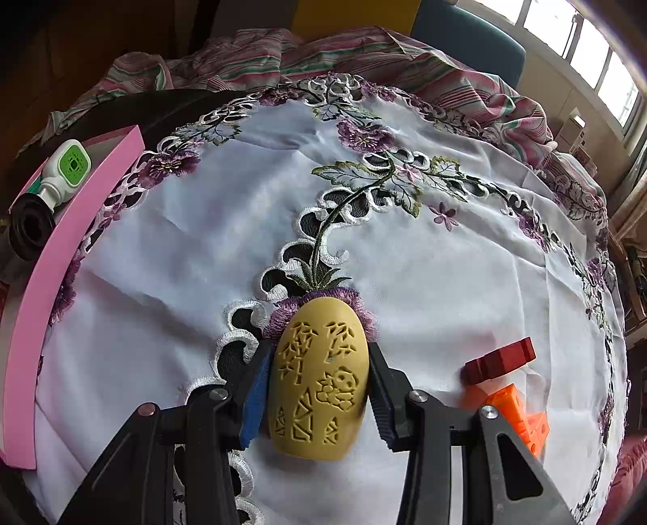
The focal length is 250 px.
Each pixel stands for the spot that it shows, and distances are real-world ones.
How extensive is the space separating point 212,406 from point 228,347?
0.047 meters

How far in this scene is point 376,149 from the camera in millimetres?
218

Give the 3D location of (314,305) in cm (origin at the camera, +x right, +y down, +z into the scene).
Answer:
(-0.1, 1.0, 11.0)

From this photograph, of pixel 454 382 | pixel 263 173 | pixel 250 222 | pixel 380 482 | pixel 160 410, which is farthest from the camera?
pixel 263 173

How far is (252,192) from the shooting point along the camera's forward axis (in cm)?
16.6

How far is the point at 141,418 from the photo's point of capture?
57 mm

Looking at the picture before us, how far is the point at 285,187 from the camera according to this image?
173 mm

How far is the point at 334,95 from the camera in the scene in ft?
0.875

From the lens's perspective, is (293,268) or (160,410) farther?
(293,268)

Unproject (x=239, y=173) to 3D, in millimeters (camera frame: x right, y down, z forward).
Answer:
(-62, -86, 175)

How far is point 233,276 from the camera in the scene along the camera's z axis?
133mm

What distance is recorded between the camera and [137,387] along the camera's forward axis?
0.093 m

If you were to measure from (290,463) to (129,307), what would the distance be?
118 mm

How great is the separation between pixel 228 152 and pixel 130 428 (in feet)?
0.693

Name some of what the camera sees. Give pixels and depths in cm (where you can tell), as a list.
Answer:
- tan carved egg (319, 383): 9.0 cm
- orange lattice block (519, 412)
- embroidered cloth (404, 262): 15.7 cm
- red block (499, 359): 10.4 cm

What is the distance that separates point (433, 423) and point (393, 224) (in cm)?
14.2

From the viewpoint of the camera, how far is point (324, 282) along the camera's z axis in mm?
142

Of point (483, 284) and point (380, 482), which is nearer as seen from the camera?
point (380, 482)
